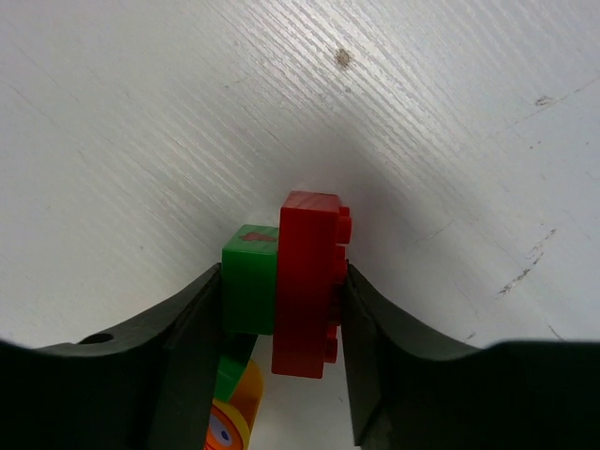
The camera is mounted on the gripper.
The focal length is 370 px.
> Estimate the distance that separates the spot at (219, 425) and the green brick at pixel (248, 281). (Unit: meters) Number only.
0.063
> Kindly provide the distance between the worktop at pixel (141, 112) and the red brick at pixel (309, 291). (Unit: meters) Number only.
0.097
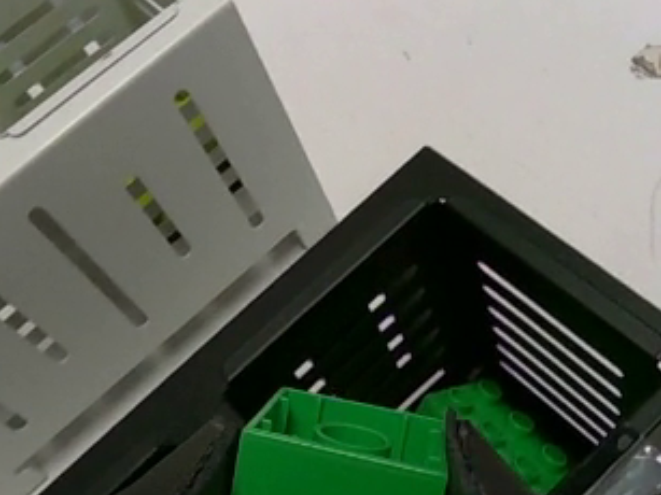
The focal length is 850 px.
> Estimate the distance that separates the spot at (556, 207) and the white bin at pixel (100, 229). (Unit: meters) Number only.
0.189
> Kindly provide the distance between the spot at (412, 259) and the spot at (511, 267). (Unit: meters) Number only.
0.030
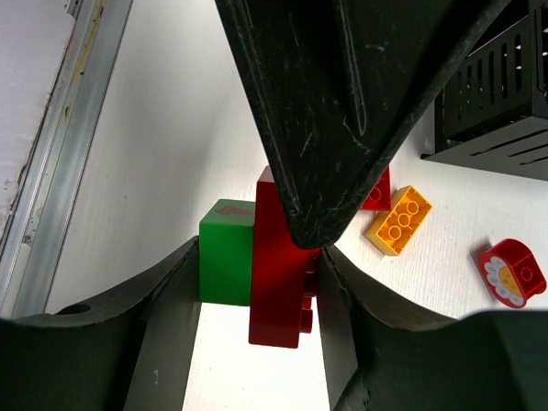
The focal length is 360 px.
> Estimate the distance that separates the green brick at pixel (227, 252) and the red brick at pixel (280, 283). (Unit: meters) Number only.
0.022
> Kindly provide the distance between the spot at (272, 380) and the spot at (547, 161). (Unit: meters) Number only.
0.340
